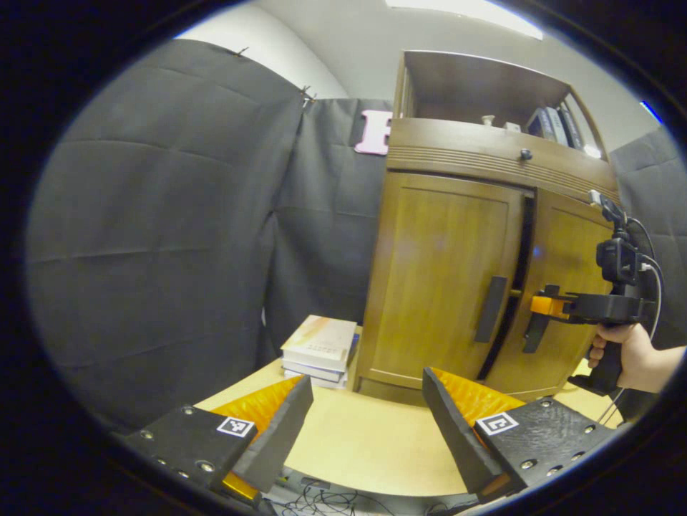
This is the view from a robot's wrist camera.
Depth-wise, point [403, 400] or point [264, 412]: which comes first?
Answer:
point [264, 412]
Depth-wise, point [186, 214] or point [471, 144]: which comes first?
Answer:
point [471, 144]
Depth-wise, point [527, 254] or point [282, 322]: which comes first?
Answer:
point [527, 254]
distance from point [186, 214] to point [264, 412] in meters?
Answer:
0.815 m
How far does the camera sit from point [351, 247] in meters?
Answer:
1.030 m
